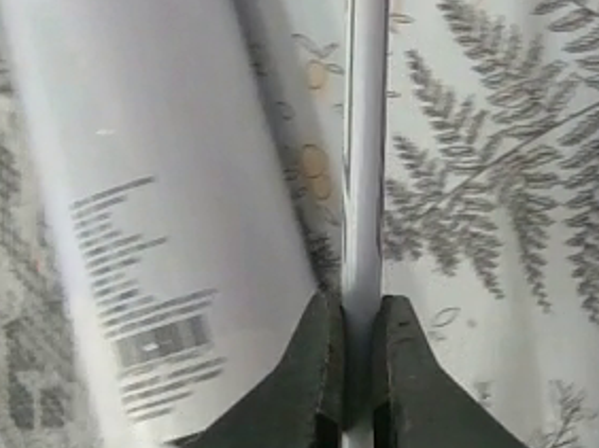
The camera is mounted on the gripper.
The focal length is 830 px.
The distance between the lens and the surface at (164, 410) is 0.191 m.
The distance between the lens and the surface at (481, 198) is 0.188 m.
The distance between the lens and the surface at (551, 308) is 0.177 m.
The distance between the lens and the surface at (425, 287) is 0.205 m.
